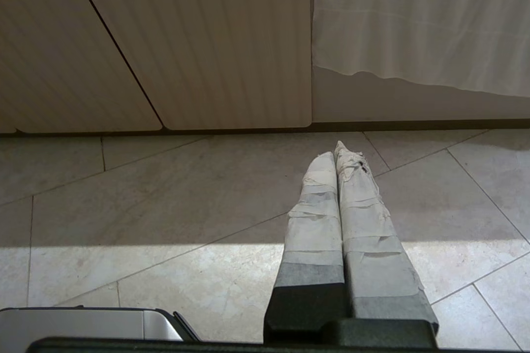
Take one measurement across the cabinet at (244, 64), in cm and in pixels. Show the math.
True size ≈ 42.0 cm
Edge pixels: (130, 64), (310, 64)
Size in the image = 310 - 130 = 180 px
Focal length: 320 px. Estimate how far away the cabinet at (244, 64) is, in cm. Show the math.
Depth = focal length · true size / size in the image = 320 · 42.0 / 180 = 74.7 cm
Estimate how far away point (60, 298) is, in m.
0.71
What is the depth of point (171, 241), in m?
0.78
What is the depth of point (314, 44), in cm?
69.9
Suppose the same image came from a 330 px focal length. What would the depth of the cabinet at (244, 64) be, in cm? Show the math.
Depth = focal length · true size / size in the image = 330 · 42.0 / 180 = 77.0 cm
